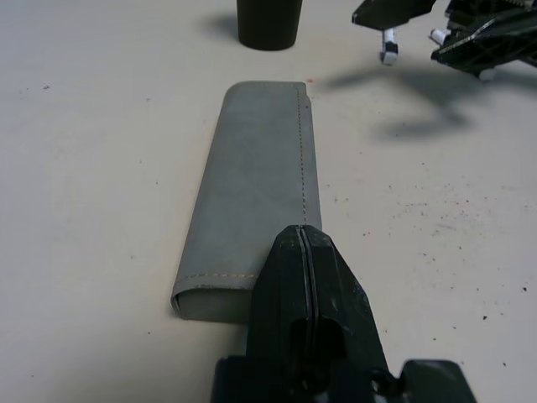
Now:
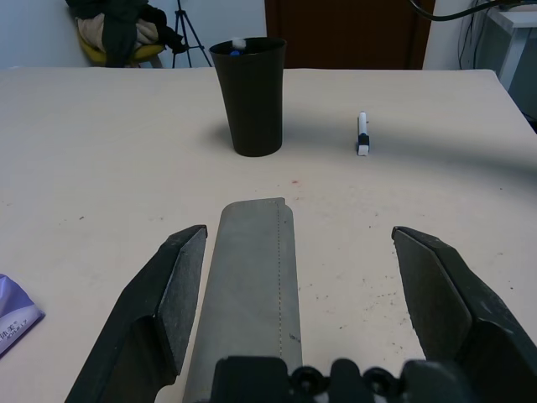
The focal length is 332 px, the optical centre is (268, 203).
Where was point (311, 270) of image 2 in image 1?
[329, 170]
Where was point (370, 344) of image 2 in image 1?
[398, 253]
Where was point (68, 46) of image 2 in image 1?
out of view
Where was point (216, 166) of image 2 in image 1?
[217, 54]
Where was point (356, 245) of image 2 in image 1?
[381, 151]
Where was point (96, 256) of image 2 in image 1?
[64, 128]
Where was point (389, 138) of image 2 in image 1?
[417, 54]
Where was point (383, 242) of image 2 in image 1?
[411, 152]
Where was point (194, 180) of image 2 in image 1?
[189, 64]
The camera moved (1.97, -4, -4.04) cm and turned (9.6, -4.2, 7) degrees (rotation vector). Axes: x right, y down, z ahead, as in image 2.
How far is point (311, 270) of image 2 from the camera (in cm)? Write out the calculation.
Same point in image 1: (329, 170)
Lens distortion: small
Corrected for the turn = (329, 170) rotated by (-9.6, 4.2, -7) degrees = (353, 217)
Parallax in y = 217 - 270 = -53 px
Pixels from centre = 217 - 203 = 14 px
Depth = (focal length * move down - pixels from centre * move ahead) / parallax = (332 * (-4) - 14 * (-4.04)) / (-53) = (-1328 - (-56.56)) / (-53) = -1271.44 / (-53) = 24.0 cm
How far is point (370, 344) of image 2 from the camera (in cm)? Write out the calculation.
Same point in image 1: (398, 253)
Lens distortion: small
Corrected for the turn = (398, 253) rotated by (-9.6, 4.2, -7) degrees = (442, 295)
Parallax in x = 442 - 370 = 72 px
Pixels from centre = 442 - 268 = 174 px
Depth = (focal length * move right - pixels from centre * move ahead) / parallax = (332 * 1.97 - 174 * (-4.04)) / 72 = (654.04 - (-702.96)) / 72 = 1357 / 72 = 18.8 cm
